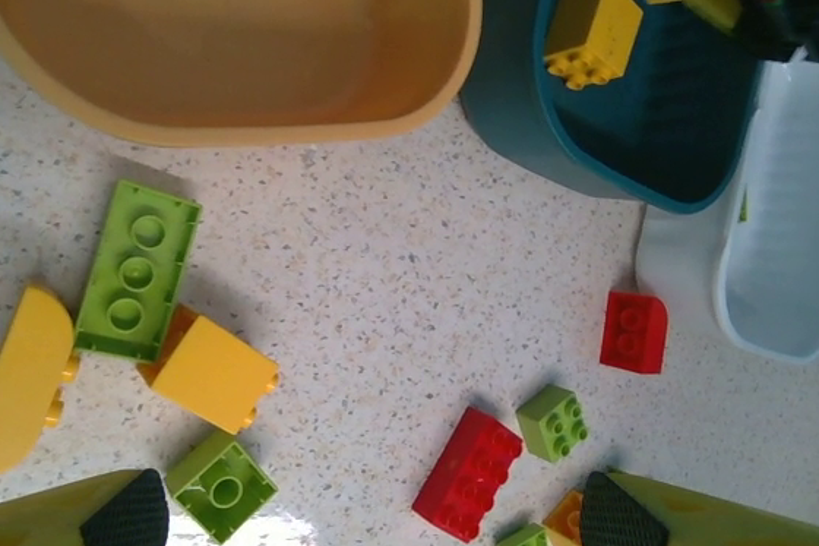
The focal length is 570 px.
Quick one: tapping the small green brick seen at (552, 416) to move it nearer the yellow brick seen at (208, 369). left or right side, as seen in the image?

right

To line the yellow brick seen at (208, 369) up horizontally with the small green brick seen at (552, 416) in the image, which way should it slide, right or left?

right

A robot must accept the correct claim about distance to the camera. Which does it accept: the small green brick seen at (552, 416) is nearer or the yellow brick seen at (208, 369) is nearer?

the yellow brick is nearer

